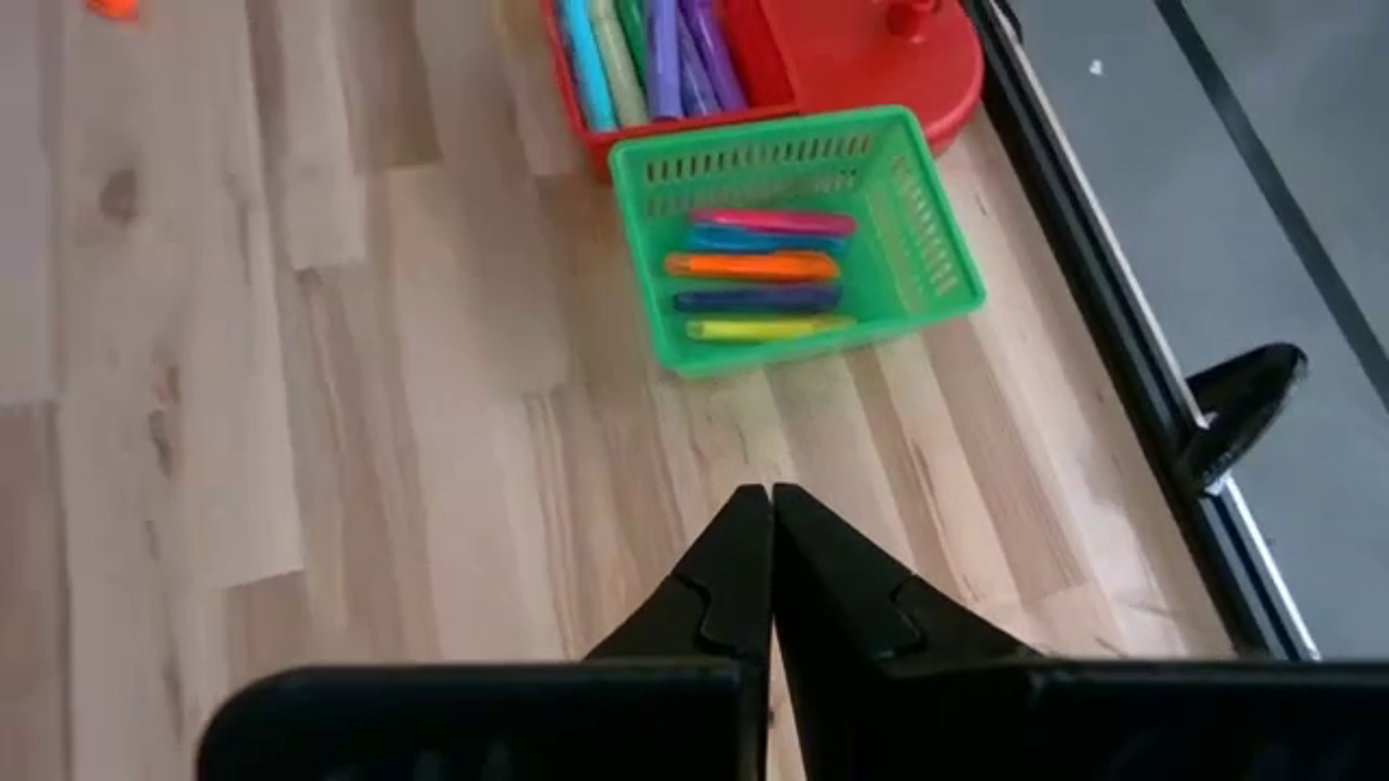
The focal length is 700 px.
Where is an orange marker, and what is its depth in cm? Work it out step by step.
Position in the image: (784, 267)
Opposite edges: (667, 266), (836, 266)
Size in pixels = 836 − 667 = 169 px
Real size ≈ 8.7 cm
Depth = focal length × real size / size in pixels = 700 × 8.7 / 169 = 36.0 cm
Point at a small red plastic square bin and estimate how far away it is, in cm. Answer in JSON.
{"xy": [754, 50], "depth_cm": 37.3}
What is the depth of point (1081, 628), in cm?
33.3
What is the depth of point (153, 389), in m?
0.315
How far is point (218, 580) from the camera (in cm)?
29.4
